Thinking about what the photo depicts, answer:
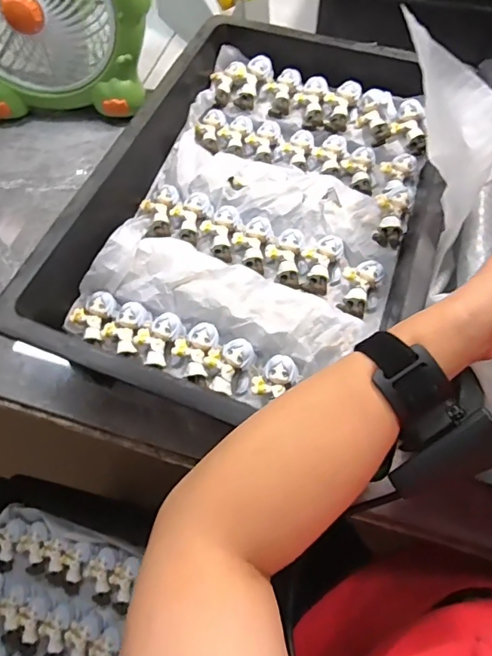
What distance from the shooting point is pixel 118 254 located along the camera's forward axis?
1.339 feet

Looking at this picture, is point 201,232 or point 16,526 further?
point 16,526

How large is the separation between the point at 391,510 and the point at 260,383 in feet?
0.47

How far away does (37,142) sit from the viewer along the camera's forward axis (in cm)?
54.5

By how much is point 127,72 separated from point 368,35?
0.30m

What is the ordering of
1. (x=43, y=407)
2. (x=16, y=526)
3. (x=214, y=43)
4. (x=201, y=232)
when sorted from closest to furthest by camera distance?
1. (x=43, y=407)
2. (x=201, y=232)
3. (x=214, y=43)
4. (x=16, y=526)

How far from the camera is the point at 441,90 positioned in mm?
347

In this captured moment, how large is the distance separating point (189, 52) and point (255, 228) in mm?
211

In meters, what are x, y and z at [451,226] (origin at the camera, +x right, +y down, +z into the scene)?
(0.168, -0.085, 0.370)

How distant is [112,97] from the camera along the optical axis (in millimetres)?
518

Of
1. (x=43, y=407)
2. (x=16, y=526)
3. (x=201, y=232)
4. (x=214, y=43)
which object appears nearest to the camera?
(x=43, y=407)

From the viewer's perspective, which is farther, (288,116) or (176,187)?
(288,116)

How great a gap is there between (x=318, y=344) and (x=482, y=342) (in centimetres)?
15.1

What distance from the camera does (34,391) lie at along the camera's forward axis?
1.351ft

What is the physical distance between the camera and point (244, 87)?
0.52 m

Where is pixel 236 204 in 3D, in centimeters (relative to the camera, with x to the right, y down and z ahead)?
(-1.1, -13.4, 47.7)

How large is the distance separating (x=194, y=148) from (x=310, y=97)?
0.492 ft

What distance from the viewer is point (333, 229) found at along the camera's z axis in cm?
46.1

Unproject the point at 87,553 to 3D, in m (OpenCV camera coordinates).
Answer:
(-0.218, 0.302, 0.656)

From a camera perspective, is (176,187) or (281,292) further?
(176,187)

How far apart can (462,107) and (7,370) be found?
0.44 m

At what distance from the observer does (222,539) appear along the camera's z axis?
229 millimetres

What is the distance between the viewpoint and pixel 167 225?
46.2 cm
